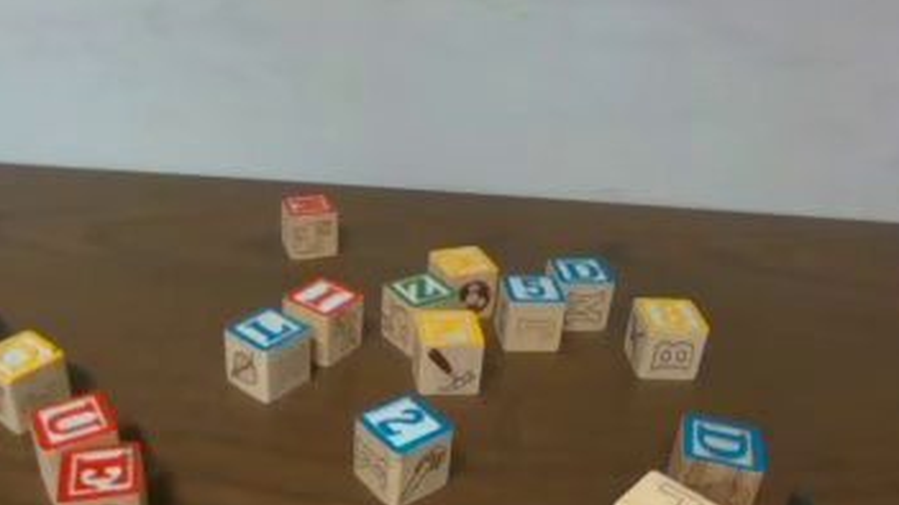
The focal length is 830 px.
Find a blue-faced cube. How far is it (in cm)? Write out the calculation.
Position in the image: (270, 339)
Opposite edges: (268, 308), (268, 401)
Apparent size = 401 - 308 = 93 px
Real size: about 4.5 cm
Distance = focal length * real size / apparent size = 830 * 4.5 / 93 = 40.2 cm
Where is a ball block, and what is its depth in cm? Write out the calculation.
Position in the image: (667, 329)
Opposite edges: (626, 338), (705, 338)
Apparent size = 705 - 626 = 79 px
Real size: about 3.8 cm
Distance = focal length * real size / apparent size = 830 * 3.8 / 79 = 39.9 cm
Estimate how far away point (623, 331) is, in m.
0.459
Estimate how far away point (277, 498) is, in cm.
34.4
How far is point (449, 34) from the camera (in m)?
0.561
